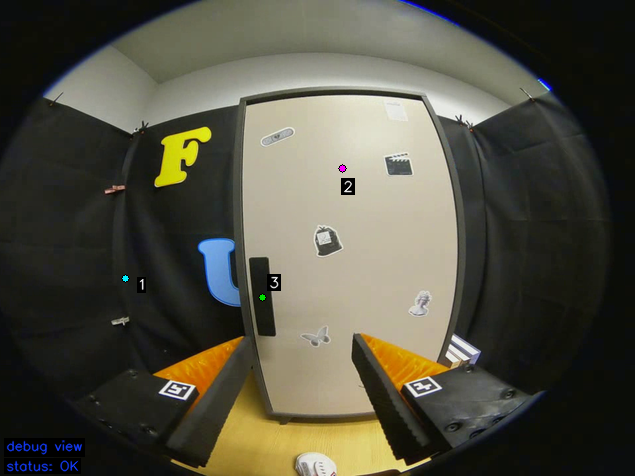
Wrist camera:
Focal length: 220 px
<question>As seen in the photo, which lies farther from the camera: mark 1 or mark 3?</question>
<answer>mark 1</answer>
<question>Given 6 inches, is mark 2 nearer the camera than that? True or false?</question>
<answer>false</answer>
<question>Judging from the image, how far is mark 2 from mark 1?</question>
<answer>41.3 inches</answer>
